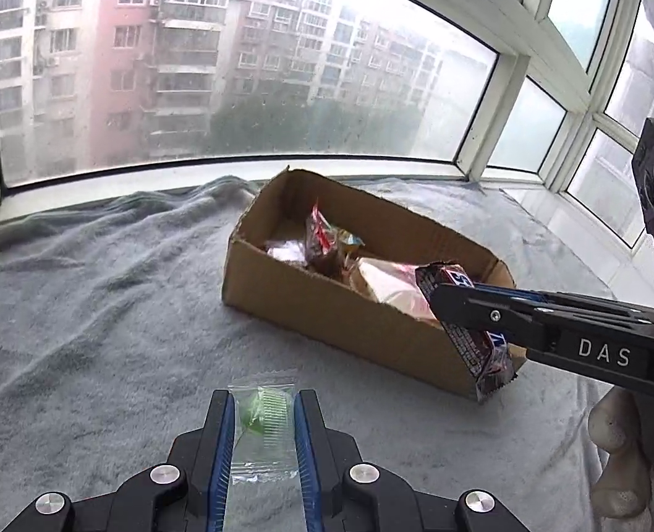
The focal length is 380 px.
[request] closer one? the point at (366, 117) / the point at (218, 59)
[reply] The point at (218, 59)
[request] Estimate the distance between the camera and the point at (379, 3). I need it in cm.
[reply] 43cm
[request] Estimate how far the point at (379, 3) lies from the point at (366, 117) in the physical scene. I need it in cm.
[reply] 19cm
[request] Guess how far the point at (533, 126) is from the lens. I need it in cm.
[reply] 99cm
